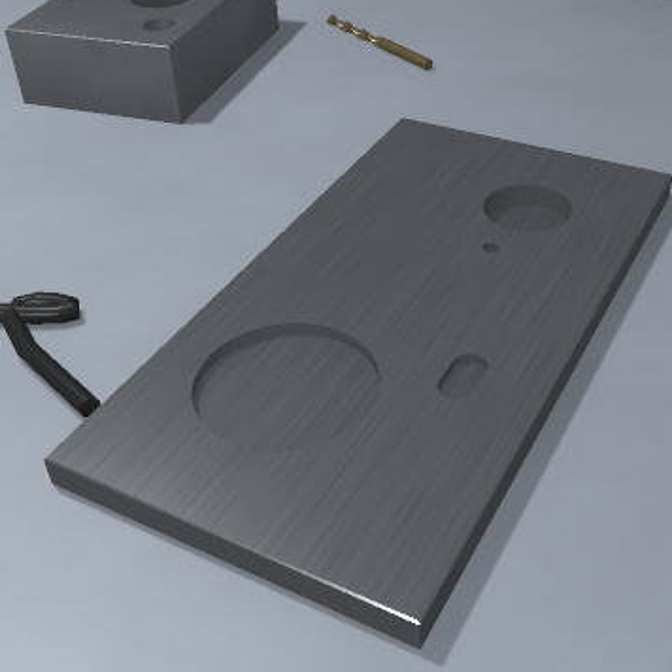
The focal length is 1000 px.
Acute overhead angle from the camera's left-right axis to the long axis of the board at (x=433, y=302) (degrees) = 60
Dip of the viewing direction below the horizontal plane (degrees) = 40
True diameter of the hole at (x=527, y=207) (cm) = 3.0
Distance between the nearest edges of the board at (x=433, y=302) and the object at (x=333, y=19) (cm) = 6.3
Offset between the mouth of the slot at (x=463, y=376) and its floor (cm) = 0.3
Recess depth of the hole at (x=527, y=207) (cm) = 0.8
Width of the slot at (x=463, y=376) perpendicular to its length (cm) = 1.0
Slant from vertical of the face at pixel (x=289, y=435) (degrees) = 90
